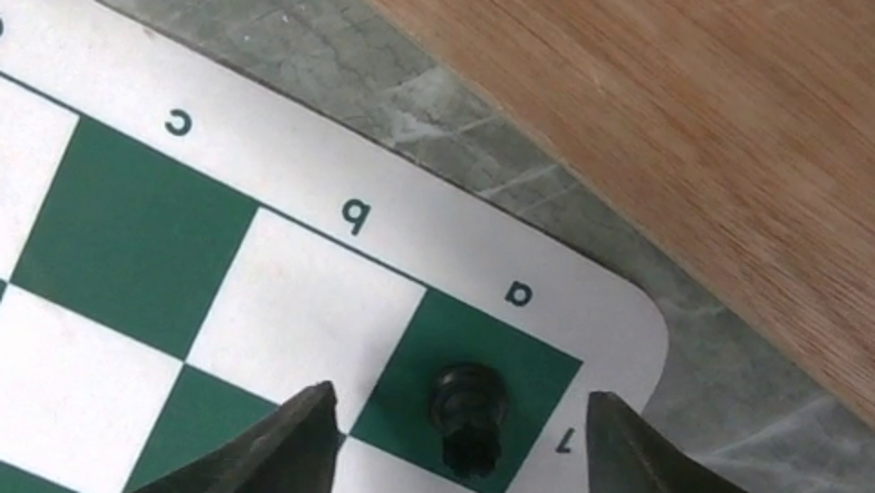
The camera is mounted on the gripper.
The black pawn seen at <466, 386> has a width of 1.4 cm.
The z-distance from the camera to the board seen at <55, 247> is 15.4 cm.
